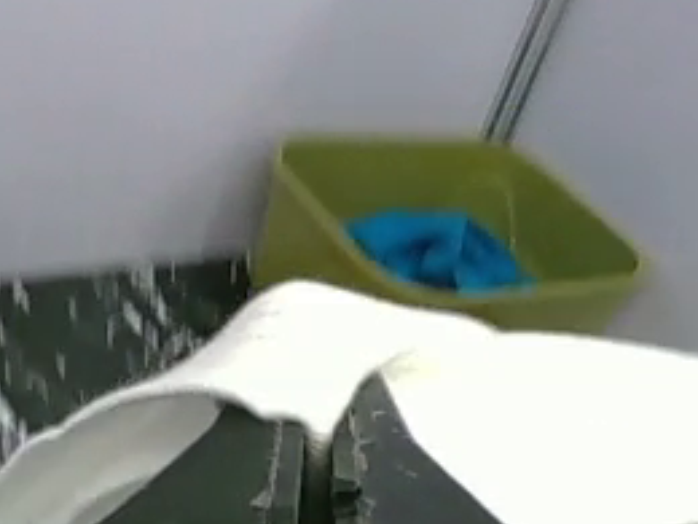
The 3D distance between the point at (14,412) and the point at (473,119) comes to six hundred forty-five millimetres.
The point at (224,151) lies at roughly one thousand seventy-five millimetres from the camera.
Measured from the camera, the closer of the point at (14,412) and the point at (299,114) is the point at (14,412).
